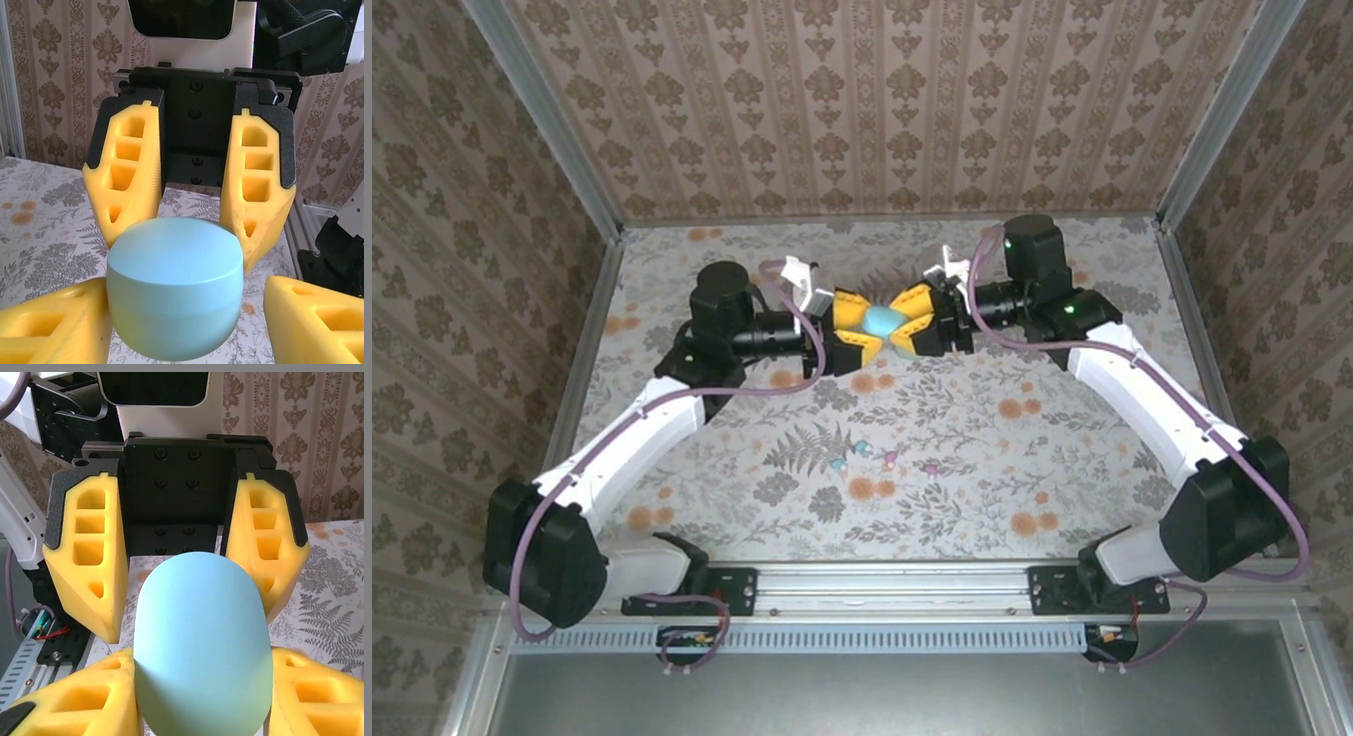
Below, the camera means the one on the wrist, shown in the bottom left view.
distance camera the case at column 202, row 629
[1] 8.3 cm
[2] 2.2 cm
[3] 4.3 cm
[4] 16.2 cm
1
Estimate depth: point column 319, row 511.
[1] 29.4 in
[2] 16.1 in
1
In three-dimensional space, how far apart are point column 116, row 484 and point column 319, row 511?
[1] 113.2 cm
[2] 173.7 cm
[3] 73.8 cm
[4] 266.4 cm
3
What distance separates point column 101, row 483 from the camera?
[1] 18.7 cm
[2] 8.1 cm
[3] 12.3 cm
3
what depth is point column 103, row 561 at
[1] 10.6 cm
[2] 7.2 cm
1
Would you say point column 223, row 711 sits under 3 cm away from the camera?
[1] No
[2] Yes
1
